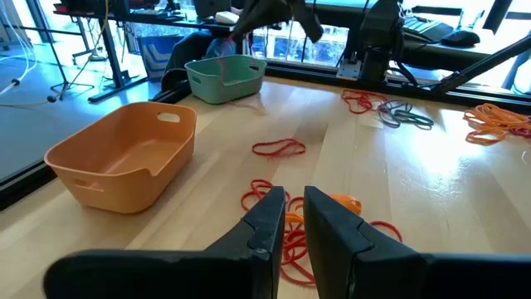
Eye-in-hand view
> Does the claw lie to the right of the orange plastic tub at [117, 162] here?
Options: No | Yes
Yes
> Starting at the teal basket at [212, 84] in the picture, would you move down or up to reach the orange plastic tub at [117, 162]?
Options: down | up
down
> Looking at the picture, are the fingertips to the right or to the left of the teal basket at [212, 84]?
Options: right | left
right
